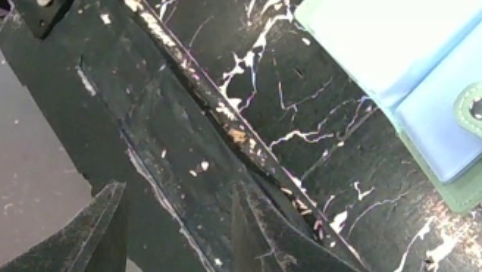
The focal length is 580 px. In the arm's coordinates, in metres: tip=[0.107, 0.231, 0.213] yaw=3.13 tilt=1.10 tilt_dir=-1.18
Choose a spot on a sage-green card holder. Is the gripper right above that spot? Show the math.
Sage-green card holder: pixel (479, 44)
Spot straight below the gripper: (410, 191)
Error right in the image ≈ 0.041 m
Error up in the image ≈ 0.070 m
Image right, in the arm's axes = (cos(yaw), sin(yaw)) = (cos(3.13), sin(3.13)) = (-1.000, 0.012)
Image up, in the arm's axes = (-sin(yaw), cos(yaw)) = (-0.012, -1.000)
Move = error right × image right + error up × image up = 0.041 × (-1.000, 0.012) + 0.070 × (-0.012, -1.000) = (-0.042, -0.070) m
Target = tip + move = (0.107, 0.231) + (-0.042, -0.070) = (0.065, 0.161) m
Length of the move = √((-0.042)² + (-0.070)²) = 0.082 m
Lined up (within 0.02 m)? 0.082 ≥ 0.02, so no
